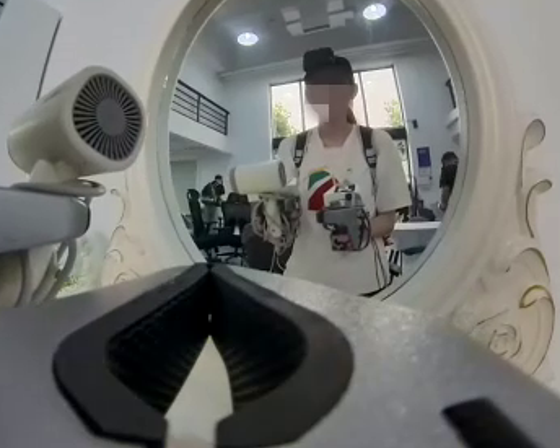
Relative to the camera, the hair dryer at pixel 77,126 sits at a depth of 9.7 centimetres.
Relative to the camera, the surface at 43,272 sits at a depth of 11.3 centimetres.
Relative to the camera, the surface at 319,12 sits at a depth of 30.6 centimetres.
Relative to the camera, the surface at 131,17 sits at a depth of 34.8 centimetres.
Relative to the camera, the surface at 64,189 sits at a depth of 10.5 centimetres.
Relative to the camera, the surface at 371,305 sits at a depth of 8.6 centimetres.
